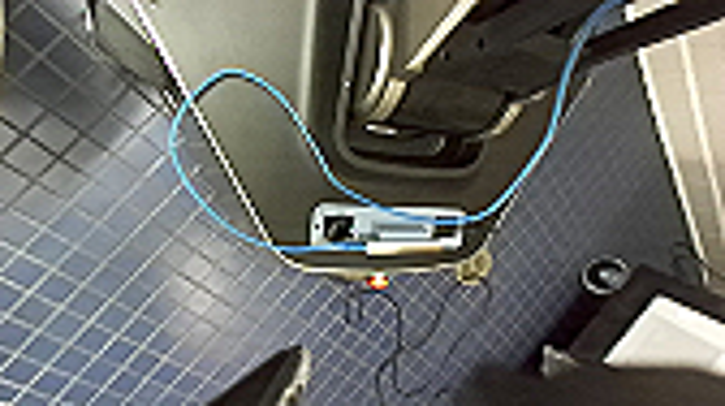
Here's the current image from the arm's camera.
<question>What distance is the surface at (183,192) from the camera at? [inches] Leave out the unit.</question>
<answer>27</answer>
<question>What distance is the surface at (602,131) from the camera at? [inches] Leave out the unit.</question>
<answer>44</answer>
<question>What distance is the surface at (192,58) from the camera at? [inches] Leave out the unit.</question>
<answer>14</answer>
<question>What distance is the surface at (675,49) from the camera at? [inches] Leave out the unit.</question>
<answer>41</answer>
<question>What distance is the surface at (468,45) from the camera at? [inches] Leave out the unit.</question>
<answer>12</answer>
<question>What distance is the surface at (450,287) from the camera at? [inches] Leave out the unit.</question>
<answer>41</answer>
